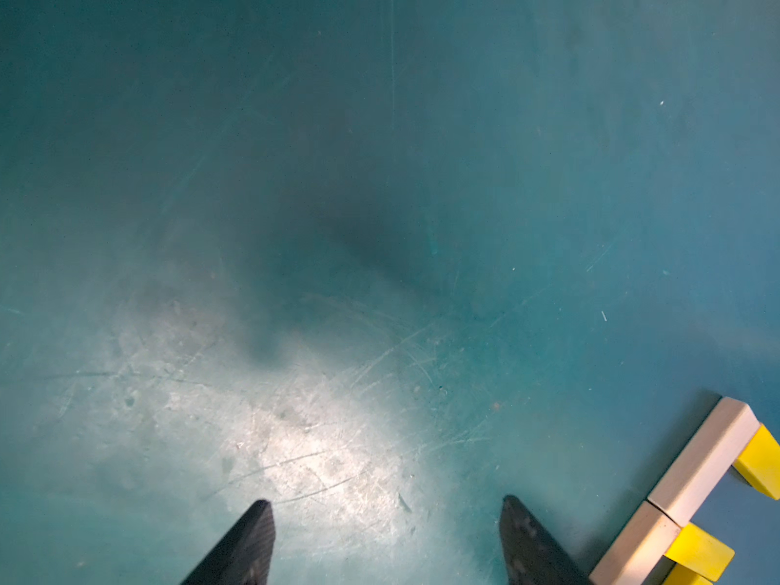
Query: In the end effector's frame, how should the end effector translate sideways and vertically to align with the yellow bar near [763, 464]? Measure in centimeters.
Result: Right 27.8 cm and down 12.5 cm.
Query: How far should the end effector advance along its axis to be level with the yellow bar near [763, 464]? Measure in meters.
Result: About 0.101 m.
